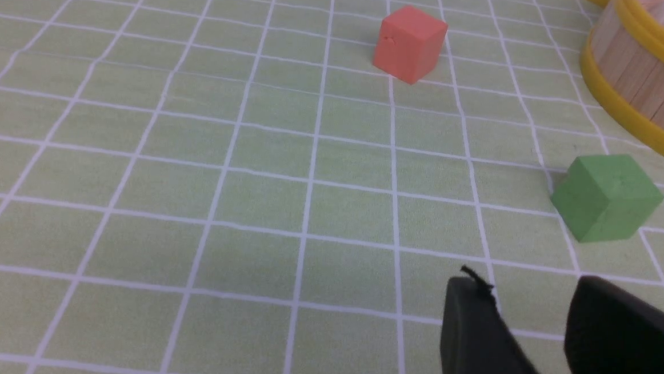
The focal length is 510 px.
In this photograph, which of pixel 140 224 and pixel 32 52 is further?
pixel 32 52

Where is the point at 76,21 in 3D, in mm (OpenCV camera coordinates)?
(-180, -116, 363)

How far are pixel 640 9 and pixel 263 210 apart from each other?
29.5 cm

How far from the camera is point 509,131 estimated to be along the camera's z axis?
348 mm

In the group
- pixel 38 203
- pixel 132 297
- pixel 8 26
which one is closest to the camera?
pixel 132 297

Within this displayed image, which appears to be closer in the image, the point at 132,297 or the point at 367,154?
the point at 132,297

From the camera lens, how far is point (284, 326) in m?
0.22

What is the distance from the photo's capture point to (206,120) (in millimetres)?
309

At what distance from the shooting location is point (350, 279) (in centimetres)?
24.5

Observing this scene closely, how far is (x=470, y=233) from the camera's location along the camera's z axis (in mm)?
278

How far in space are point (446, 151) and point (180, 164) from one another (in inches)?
6.30

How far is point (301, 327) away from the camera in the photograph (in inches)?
8.79

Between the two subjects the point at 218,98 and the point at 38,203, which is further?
the point at 218,98

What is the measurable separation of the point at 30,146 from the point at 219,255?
0.406 feet

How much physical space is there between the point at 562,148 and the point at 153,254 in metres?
0.26

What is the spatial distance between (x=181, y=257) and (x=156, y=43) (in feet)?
0.61

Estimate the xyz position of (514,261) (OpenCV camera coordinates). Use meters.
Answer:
(0.094, 0.038, 0.269)

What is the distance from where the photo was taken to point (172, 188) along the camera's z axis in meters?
0.27

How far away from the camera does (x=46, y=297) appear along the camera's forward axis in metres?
0.21

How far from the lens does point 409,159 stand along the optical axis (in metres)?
0.31

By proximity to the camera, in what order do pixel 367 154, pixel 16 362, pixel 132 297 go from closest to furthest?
pixel 16 362 → pixel 132 297 → pixel 367 154

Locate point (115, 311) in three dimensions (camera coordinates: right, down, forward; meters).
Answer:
(-0.090, 0.052, 0.215)

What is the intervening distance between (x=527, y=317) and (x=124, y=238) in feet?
0.63
